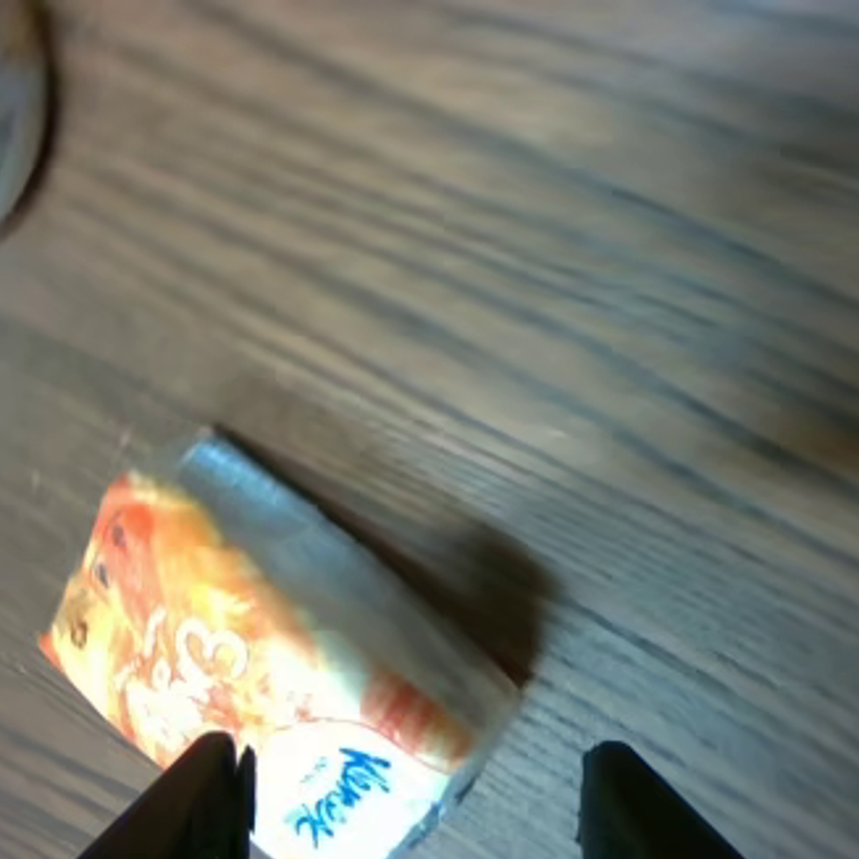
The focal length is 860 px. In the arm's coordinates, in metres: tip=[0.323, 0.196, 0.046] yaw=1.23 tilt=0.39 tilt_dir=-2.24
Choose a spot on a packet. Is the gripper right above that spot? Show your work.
Packet: at (242, 631)
Going straight down, the gripper lands at: (553, 588)
Offset right in the image ≈ -0.047 m
Offset up in the image ≈ -0.006 m
Image right, in the arm's axes = (cos(yaw), sin(yaw)) = (cos(1.23), sin(1.23)) = (0.334, 0.942)
Image up, in the arm's axes = (-sin(yaw), cos(yaw)) = (-0.942, 0.334)
Move = offset right × image right + offset up × image up = -0.047 × (0.334, 0.942) + (-0.006) × (-0.942, 0.334) = (-0.010, -0.046) m
New position = tip + move = (0.323, 0.196) + (-0.010, -0.046) = (0.313, 0.150) m
Distance to move = √((-0.010)² + (-0.046)²) = 0.047 m
Lined up (within 0.02 m)? 0.047 ≥ 0.02, so no
